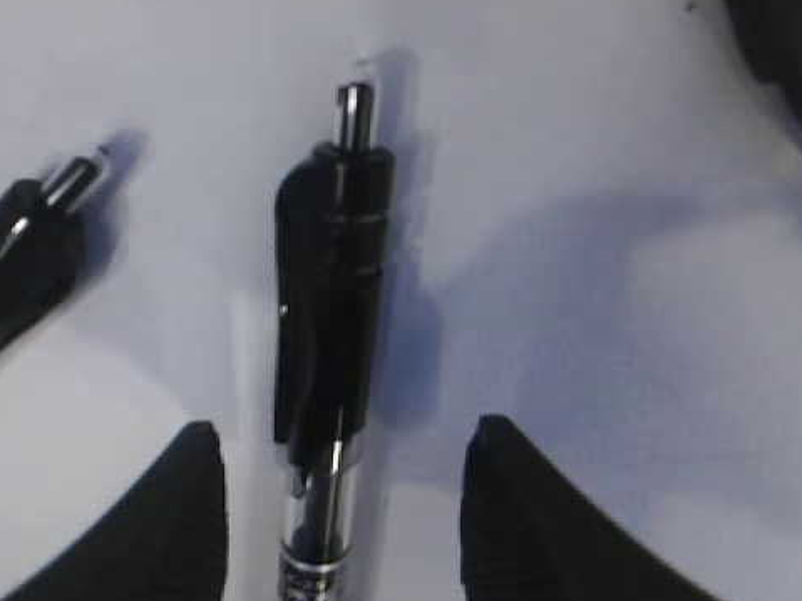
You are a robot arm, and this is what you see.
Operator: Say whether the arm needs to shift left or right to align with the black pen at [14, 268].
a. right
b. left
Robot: b
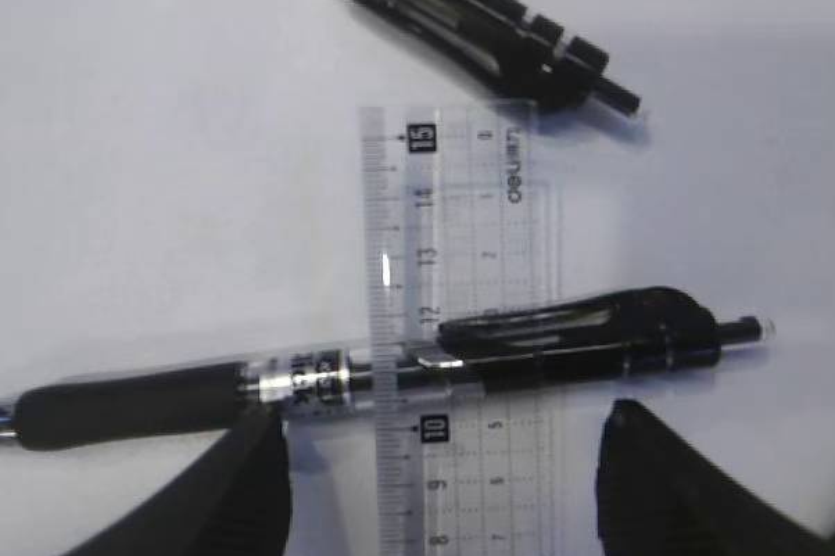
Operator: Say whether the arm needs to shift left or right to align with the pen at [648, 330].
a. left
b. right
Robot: b
